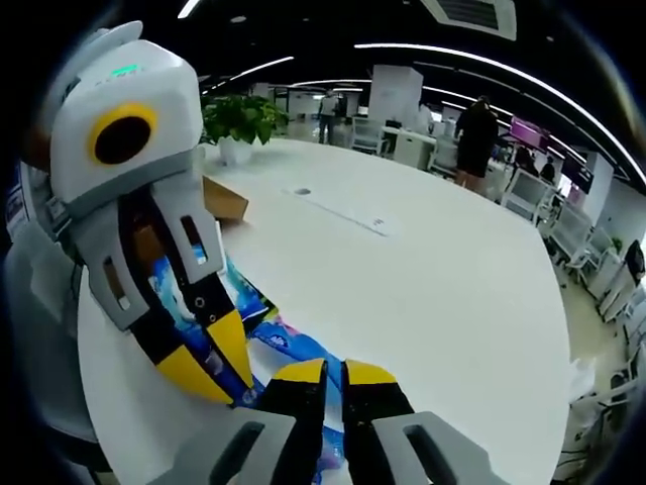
farther from lens, the spot at pixel <245, 88> or the spot at pixel <405, 196>:
The spot at pixel <245, 88>
measured depth of the spot at pixel <198, 383>:
80 mm
the spot at pixel <365, 248> depth (from camera):
353 mm
the spot at pixel <427, 208> compared to the spot at pixel <185, 309>, nearer:
The spot at pixel <185, 309>
est. distance the spot at pixel <198, 383> to the spot at pixel <245, 88>:
7225 mm
the spot at pixel <447, 418> distance from lens:
147 mm
